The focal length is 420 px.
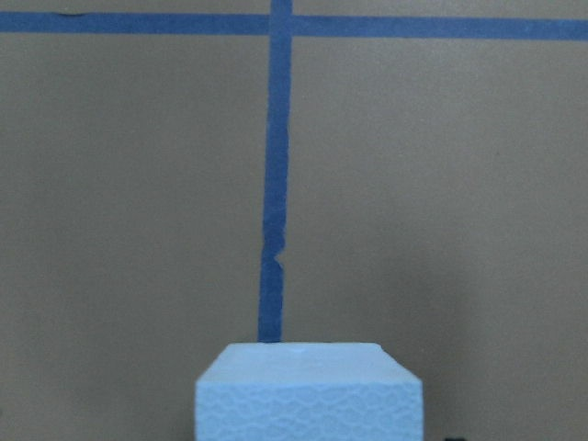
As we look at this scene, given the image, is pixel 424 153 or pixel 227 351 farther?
pixel 424 153

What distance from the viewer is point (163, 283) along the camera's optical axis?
0.590 feet

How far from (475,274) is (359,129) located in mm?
79

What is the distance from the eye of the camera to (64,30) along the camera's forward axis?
0.19 m

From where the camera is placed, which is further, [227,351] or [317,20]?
[317,20]

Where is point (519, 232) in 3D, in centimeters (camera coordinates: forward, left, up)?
(17.9, -9.5, -0.6)

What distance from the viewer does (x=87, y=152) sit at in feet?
0.61

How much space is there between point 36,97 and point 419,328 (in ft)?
0.64

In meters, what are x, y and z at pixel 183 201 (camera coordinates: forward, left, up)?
(0.183, 0.048, 0.007)

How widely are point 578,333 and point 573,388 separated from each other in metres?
0.02

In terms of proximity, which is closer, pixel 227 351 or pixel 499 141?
pixel 227 351

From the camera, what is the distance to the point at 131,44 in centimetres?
19.1

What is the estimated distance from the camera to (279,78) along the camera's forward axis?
18.8 centimetres

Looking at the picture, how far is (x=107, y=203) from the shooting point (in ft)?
0.60

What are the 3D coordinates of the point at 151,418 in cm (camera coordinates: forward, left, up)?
(17.4, 5.9, -8.2)

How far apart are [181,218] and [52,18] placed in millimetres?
111

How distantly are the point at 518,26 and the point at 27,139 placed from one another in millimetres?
224

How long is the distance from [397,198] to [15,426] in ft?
0.61

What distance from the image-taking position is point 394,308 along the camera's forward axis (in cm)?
17.6

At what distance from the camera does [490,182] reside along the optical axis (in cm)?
18.1

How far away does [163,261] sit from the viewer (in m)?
0.18
